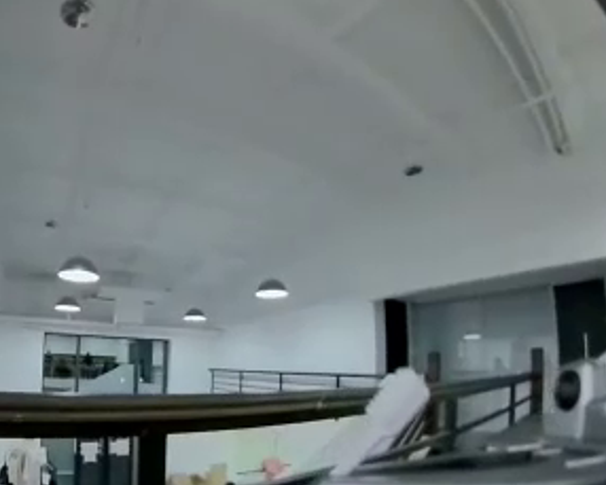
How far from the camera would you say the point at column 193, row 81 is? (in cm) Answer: 277.6 cm
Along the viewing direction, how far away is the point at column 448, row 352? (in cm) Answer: 581.6 cm
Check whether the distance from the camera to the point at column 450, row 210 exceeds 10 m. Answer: no
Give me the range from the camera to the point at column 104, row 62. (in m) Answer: 2.280 m
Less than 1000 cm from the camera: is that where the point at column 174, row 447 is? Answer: yes
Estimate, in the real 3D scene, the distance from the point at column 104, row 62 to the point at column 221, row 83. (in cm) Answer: 101.8 cm
